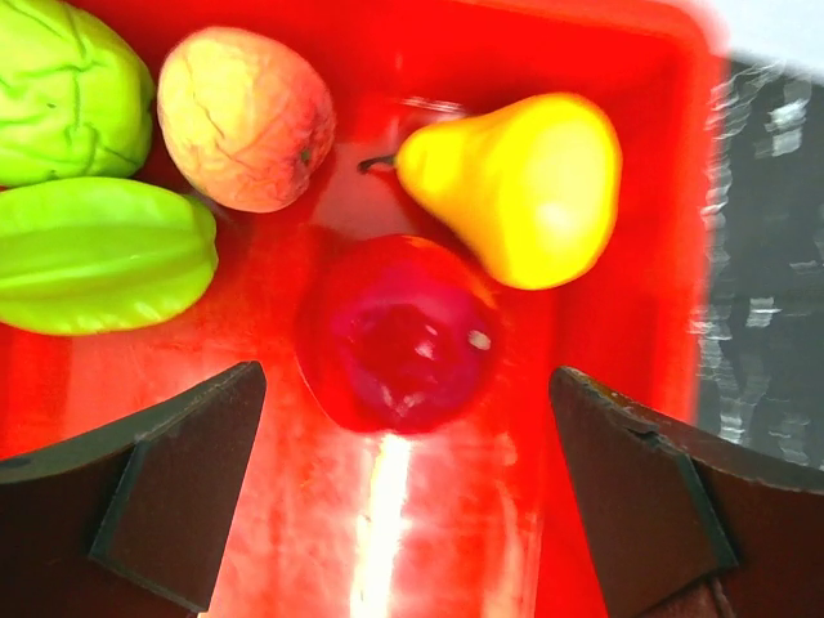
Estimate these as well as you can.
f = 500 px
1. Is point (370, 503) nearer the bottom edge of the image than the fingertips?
Yes.
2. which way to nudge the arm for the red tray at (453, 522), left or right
Pretty sure it's right.
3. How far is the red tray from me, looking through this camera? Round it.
That's 9 inches.
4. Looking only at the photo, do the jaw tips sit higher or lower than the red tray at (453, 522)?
The jaw tips are higher in the photo.
